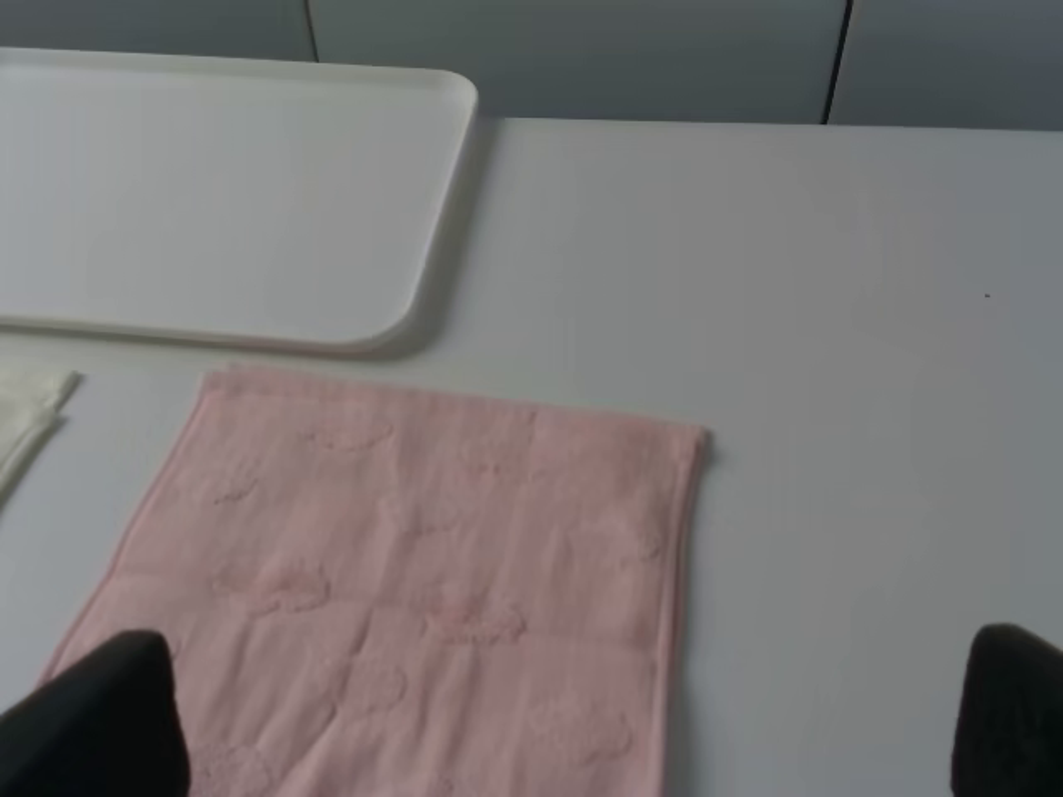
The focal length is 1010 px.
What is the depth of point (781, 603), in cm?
41.3
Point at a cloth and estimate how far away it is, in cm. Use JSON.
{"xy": [35, 391], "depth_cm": 49.1}
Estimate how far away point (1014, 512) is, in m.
0.442
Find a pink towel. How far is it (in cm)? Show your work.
Location: (411, 590)
Edges: (110, 569), (675, 635)
Span in the image = sqrt((675 - 110)**2 + (635 - 569)**2) = 569 px
Actual span ~ 23.5 cm
Depth = focal length * actual span / span in the image = 1010 * 23.5 / 569 = 41.7 cm
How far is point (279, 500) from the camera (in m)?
0.446
